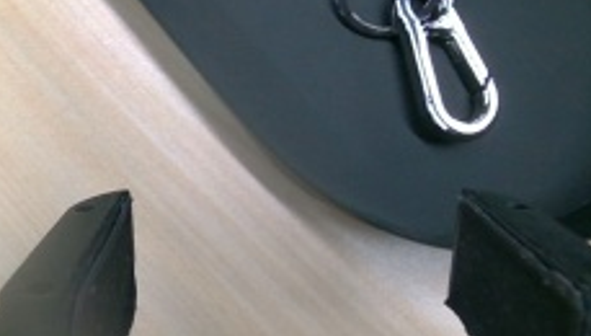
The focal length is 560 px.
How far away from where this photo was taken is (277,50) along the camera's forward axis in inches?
6.60

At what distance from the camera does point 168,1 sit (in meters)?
0.166

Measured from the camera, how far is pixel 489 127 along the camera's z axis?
0.168 meters

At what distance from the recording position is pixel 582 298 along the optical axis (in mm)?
70

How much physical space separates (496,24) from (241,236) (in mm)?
97

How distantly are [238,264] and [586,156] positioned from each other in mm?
107

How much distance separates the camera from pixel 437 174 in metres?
0.169

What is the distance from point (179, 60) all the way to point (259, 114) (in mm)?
29

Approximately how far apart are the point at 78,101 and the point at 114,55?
0.018 m

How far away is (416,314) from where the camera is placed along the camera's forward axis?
0.168 m

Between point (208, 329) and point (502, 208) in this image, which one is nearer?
point (502, 208)

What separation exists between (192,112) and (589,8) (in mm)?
120

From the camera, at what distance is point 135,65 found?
165 mm

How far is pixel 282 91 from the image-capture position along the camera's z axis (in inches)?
6.57

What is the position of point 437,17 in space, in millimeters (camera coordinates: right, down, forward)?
(40, -43, 168)

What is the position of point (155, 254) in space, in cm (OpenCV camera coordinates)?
(-4.1, 2.6, 16.2)

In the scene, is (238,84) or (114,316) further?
(238,84)

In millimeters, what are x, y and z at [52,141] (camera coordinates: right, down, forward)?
(-72, -8, 162)

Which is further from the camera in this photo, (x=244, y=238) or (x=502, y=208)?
(x=244, y=238)

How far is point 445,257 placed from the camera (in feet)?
0.557

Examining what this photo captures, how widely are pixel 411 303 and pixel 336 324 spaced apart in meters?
0.023
